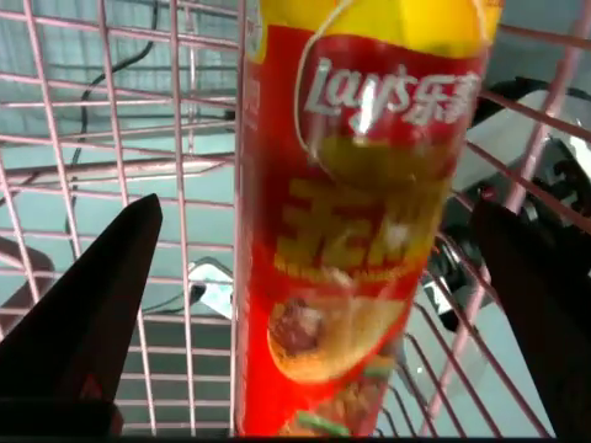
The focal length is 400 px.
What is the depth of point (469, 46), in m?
0.092
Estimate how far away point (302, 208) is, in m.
0.110
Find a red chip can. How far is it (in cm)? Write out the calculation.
Pixel: (345, 246)
Opposite edges: (246, 207), (439, 223)
Span in the image = √((439 − 246)² + (223 − 207)²) = 194 px
True span ≈ 5.9 cm
Depth = focal length × true span ÷ span in the image = 400 × 5.9 ÷ 194 = 12.2 cm
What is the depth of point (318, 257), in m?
0.115
